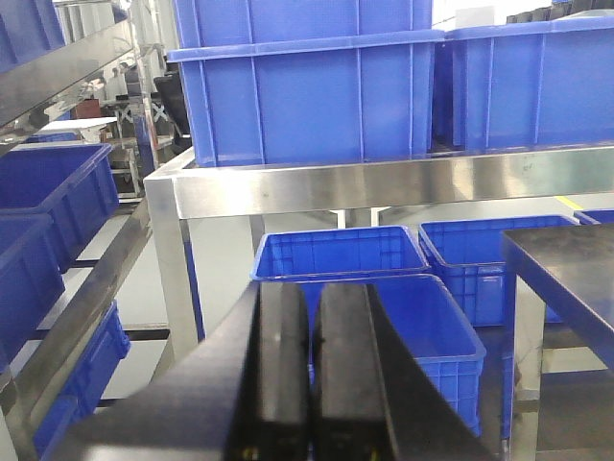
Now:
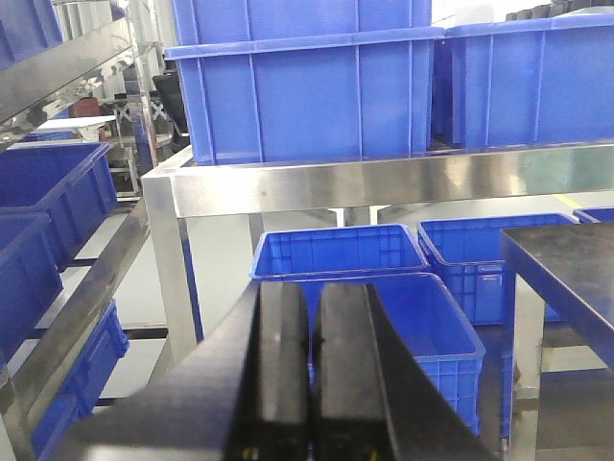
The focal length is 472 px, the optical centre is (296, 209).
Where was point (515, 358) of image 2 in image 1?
[516, 359]
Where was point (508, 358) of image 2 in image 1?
[509, 359]
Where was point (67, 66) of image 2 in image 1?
[69, 68]
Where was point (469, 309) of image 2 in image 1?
[470, 311]
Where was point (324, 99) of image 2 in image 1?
[325, 101]
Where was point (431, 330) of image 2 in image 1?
[432, 332]
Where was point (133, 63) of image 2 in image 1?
[135, 65]
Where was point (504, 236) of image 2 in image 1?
[504, 238]
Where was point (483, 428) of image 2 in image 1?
[483, 429]
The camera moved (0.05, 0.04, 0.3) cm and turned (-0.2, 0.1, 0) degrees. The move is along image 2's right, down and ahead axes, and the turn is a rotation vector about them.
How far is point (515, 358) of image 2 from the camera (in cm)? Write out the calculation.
Match in image 1: (516, 359)
Lens distortion: small
With the camera's turn undone = (516, 359) rotated by (0.2, -0.1, 0) degrees = (515, 357)
Disparity in y = 357 - 358 = -1 px, too small to triangulate
Depth ≈ 63.0 cm
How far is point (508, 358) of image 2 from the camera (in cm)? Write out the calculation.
Match in image 1: (509, 359)
Lens distortion: small
With the camera's turn undone = (509, 359) rotated by (0.2, -0.1, 0) degrees = (508, 357)
Disparity in y = 357 - 358 = -1 px, too small to triangulate
Depth ≈ 64.1 cm
